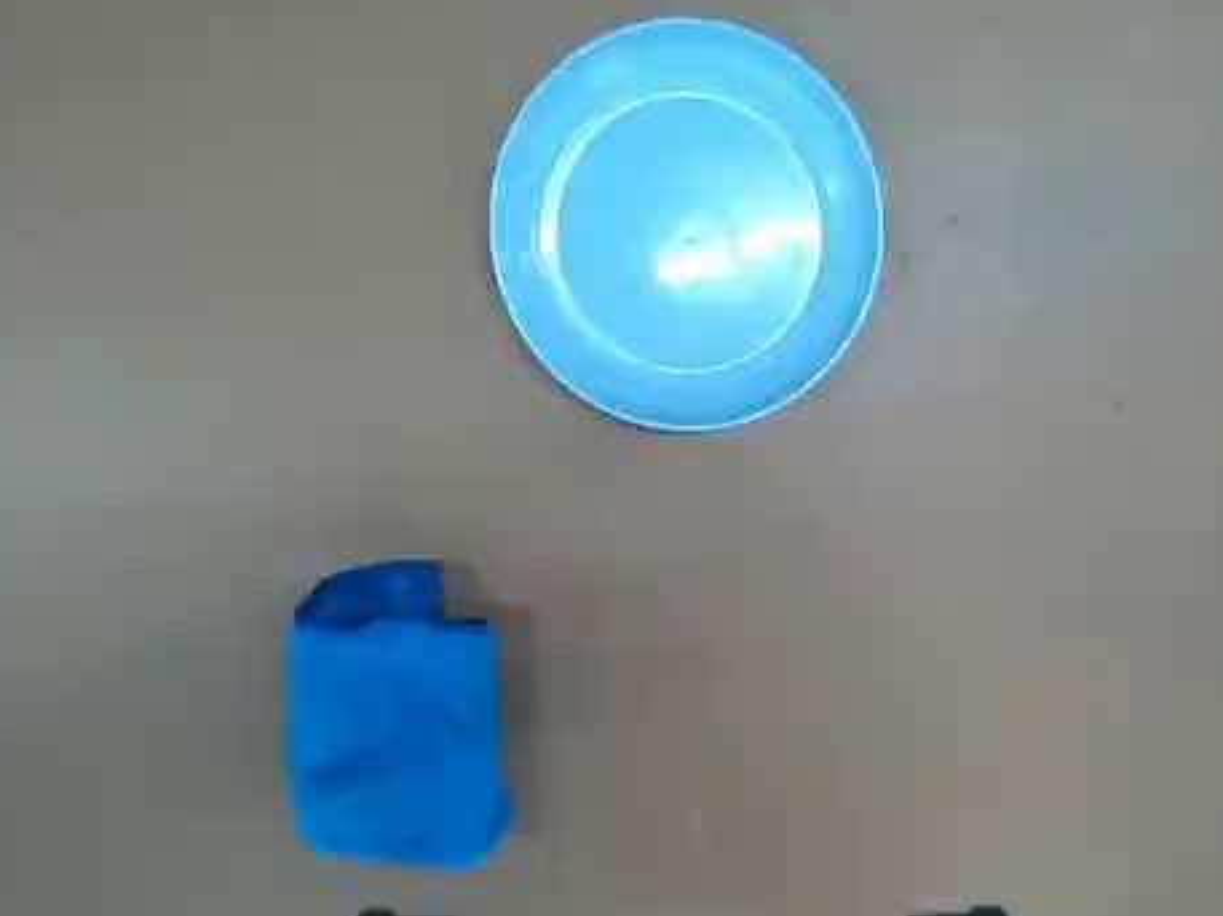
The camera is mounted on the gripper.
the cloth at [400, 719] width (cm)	12
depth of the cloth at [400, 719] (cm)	56
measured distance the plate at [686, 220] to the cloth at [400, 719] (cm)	31
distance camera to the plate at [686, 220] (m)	0.53
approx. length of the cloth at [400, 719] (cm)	17
